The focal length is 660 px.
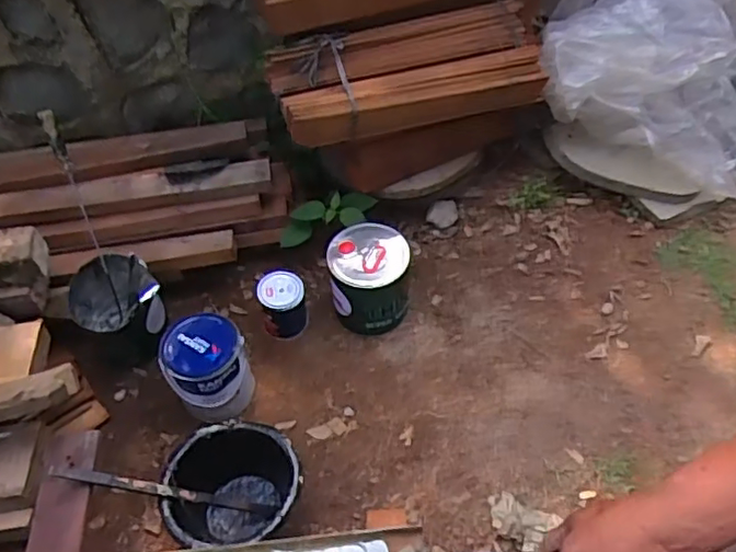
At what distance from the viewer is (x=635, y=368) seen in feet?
4.94

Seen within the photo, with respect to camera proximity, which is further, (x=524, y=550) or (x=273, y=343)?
(x=273, y=343)

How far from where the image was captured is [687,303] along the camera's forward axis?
1618 mm

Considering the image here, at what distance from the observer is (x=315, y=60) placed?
147.9 centimetres

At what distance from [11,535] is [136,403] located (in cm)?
35.2

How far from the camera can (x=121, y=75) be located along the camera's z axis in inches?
67.46

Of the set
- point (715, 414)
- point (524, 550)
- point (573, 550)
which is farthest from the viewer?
point (715, 414)

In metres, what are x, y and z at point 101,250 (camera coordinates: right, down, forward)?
(-0.623, -0.060, 1.541)

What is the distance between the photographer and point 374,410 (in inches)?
57.38

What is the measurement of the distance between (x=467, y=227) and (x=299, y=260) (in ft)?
1.51

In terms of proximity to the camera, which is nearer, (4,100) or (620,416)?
(620,416)

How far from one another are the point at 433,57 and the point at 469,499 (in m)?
0.98

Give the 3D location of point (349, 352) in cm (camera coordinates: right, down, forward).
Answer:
(-4.3, 18.1, 156.4)

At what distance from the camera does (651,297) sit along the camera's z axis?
1.63 m

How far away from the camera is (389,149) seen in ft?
5.23

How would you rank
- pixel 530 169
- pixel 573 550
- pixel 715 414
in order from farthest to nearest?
pixel 530 169 → pixel 715 414 → pixel 573 550

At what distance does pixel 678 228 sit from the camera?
1.76 metres

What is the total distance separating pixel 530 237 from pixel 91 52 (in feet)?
4.01

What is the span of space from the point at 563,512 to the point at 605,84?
39.78 inches

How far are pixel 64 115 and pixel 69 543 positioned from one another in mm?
1120

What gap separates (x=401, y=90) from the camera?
1457mm

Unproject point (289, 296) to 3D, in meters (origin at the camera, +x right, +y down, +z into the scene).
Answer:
(-0.179, 0.046, 1.509)

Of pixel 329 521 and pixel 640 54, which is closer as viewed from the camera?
pixel 329 521
